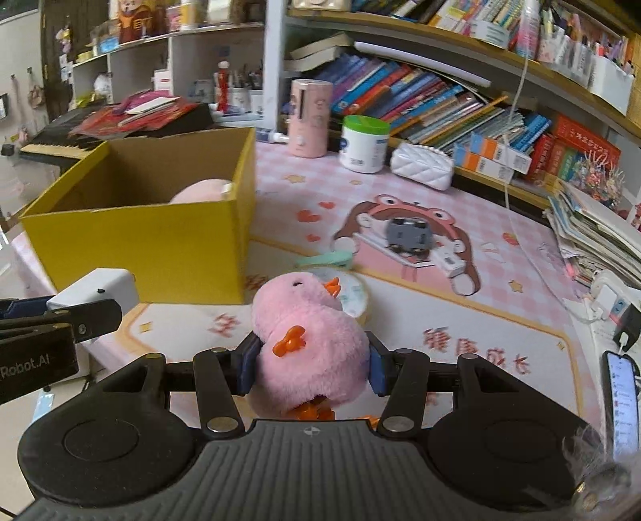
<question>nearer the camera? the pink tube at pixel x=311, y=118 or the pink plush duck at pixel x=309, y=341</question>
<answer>The pink plush duck is in front.</answer>
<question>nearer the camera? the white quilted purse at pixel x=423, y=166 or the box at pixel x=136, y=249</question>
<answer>The box is in front.</answer>
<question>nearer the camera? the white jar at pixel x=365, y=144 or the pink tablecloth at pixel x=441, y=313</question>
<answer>The pink tablecloth is in front.</answer>
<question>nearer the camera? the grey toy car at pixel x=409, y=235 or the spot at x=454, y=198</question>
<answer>The grey toy car at pixel x=409, y=235 is in front.</answer>
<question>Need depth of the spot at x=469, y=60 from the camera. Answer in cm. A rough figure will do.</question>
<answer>Depth: 50 cm.</answer>
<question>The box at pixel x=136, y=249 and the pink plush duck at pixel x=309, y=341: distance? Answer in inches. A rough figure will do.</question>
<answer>roughly 8 in</answer>
